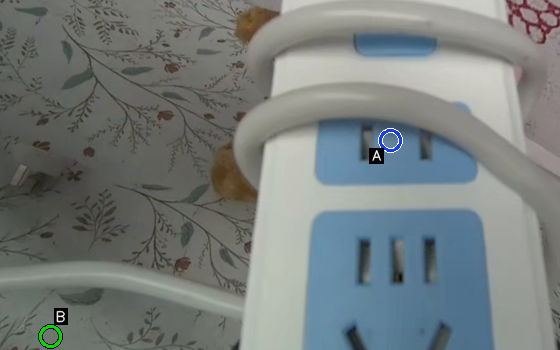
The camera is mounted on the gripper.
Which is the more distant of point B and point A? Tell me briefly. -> Point B is farther.
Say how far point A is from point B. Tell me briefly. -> It's about 34.6 cm.
